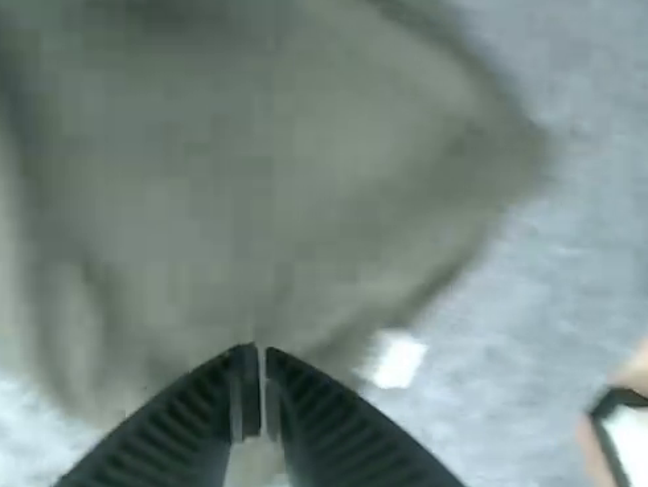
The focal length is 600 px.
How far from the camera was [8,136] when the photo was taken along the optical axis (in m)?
0.183

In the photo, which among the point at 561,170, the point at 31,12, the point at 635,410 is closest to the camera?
the point at 31,12

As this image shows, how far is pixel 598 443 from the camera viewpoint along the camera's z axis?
8.84 inches

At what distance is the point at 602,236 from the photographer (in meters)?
0.200

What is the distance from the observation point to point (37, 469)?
218mm

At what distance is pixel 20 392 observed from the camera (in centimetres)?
20.8

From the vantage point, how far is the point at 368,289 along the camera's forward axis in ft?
0.664

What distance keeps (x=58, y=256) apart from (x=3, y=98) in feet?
0.169

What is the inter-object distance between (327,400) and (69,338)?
127mm

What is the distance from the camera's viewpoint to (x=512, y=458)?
224 mm

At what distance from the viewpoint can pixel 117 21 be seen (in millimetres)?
175

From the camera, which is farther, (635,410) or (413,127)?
(635,410)

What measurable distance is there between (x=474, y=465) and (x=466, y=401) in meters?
0.028

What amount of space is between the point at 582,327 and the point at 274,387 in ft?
0.432

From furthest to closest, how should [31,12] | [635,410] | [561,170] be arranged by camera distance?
[635,410]
[561,170]
[31,12]

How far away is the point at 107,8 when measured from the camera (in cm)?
17.4

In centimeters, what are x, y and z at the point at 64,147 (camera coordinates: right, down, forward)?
(-8.1, -3.0, 18.4)

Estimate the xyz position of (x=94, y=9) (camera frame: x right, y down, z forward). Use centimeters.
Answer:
(-6.7, -6.8, 17.4)

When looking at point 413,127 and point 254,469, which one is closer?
point 413,127

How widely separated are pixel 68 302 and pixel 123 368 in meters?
0.030

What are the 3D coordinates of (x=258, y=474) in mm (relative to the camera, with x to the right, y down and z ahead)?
(-25, 87, 222)

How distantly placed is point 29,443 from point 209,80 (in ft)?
0.486
